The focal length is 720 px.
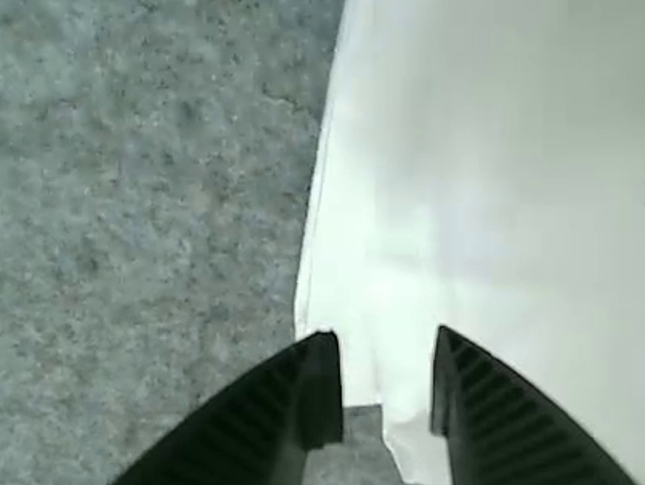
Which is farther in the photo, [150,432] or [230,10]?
[150,432]

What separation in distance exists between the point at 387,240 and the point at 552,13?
0.202 feet

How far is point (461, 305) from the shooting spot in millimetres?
167

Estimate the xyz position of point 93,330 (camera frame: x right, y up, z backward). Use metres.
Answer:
(-0.056, -0.022, -0.187)

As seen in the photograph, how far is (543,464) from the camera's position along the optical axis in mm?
94

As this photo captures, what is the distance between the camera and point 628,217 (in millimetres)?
160

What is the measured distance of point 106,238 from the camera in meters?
0.176

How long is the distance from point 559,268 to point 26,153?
12.2 centimetres

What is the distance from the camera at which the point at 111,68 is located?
159 millimetres

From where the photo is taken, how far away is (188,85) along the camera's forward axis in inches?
6.28

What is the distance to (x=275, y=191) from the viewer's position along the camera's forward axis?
169 mm

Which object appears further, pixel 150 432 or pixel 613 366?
pixel 150 432

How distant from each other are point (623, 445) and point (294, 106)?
0.381 feet

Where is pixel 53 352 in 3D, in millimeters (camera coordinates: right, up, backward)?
(-67, -28, -190)

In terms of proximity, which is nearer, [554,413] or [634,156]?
[554,413]

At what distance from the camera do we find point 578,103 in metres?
0.156

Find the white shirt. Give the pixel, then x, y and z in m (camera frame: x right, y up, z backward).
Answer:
(565, 167), at (0.055, 0.017, -0.159)

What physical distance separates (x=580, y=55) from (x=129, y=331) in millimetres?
126
